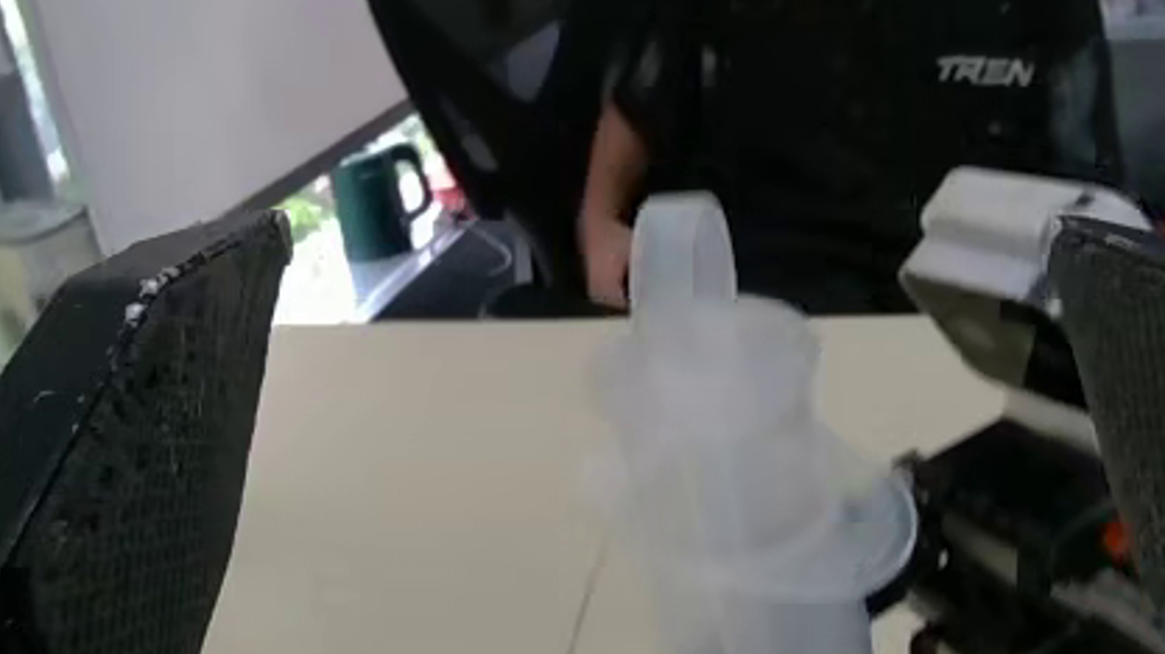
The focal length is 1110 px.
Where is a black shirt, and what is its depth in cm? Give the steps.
Location: (811, 82)
Opposite edges: (644, 135), (1106, 54)
Size in the image = √((1106 - 644)² + (135 - 54)²) = 469 px
True size ≈ 41.3 cm
Distance from the camera = focal length × true size / size in the image = 1110 × 41.3 / 469 = 97.7 cm
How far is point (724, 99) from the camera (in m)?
1.04
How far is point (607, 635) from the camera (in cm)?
47.6
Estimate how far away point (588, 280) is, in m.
1.08
